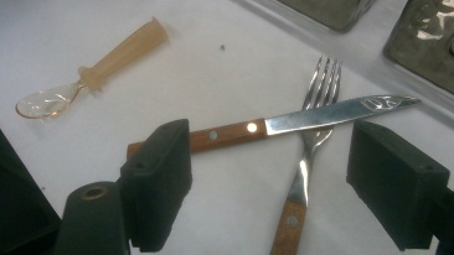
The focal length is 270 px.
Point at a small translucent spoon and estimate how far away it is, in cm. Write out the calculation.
Pixel: (45, 103)
Edge pixels: (24, 116), (163, 30)
Span in pixels = √((163 - 24)² + (116 - 30)²) = 163 px
Actual span ≈ 13.3 cm
Distance from the camera = focal length × actual span / span in pixels = 270 × 13.3 / 163 = 22.0 cm
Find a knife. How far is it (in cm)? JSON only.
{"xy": [319, 118], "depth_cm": 18.8}
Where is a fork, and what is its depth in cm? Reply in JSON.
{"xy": [321, 97], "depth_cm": 19.9}
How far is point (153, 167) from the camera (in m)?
0.07
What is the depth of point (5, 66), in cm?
24.5
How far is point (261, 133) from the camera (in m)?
0.18
